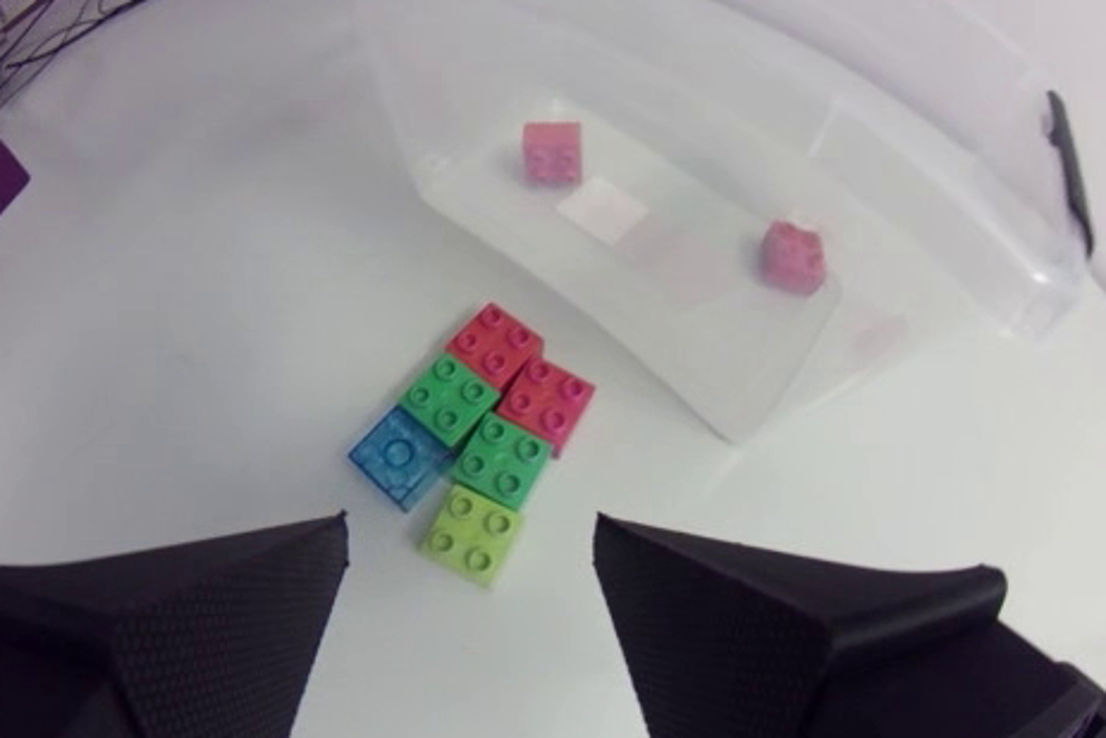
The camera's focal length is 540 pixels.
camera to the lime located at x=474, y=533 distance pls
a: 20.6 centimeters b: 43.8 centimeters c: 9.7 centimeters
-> a
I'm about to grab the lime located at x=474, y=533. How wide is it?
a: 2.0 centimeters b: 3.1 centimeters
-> b
